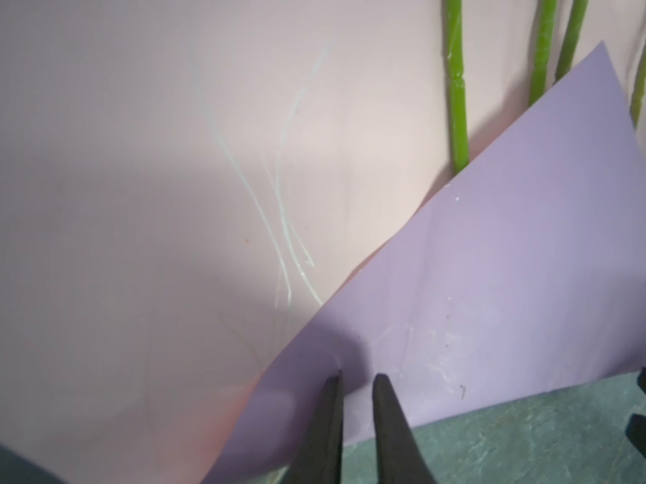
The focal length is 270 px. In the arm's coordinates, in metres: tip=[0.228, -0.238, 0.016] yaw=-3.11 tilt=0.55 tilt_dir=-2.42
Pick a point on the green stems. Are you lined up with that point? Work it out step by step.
Green stems: at (458, 105)
Spot straight below the gripper: (342, 386)
Offset right in the picture ≈ 0.042 m
Offset up in the picture ≈ 0.094 m
Picture right, in the arm's axes = (cos(yaw), sin(yaw)) = (cos(-3.11), sin(-3.11)) = (-1.000, -0.032)
Picture up, in the arm's axes = (-sin(yaw), cos(yaw)) = (0.032, -1.000)
Move = offset right × picture right + offset up × picture up = 0.042 × (-1.000, -0.032) + 0.094 × (0.032, -1.000) = (-0.039, -0.095) m
New position = tip + move = (0.228, -0.238) + (-0.039, -0.095) = (0.189, -0.333) m
Length of the move = √((-0.039)² + (-0.095)²) = 0.103 m
Lined up (within 0.02 m)? 0.103 ≥ 0.02, so no
